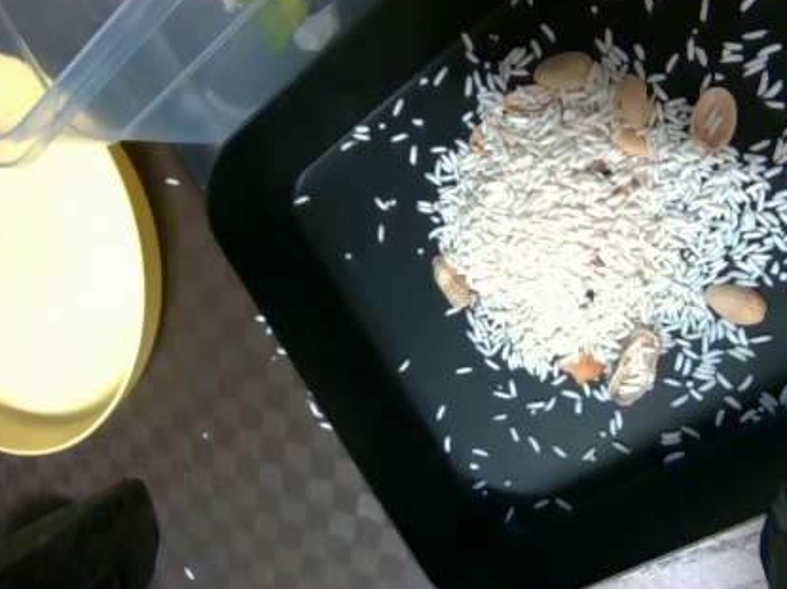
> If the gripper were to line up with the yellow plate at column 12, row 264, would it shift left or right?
Left.
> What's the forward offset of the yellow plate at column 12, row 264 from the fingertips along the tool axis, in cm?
21.2 cm.
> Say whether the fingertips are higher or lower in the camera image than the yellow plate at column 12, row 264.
Lower.
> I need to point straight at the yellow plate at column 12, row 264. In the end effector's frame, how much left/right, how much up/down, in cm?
22.0 cm left / 3.3 cm down.
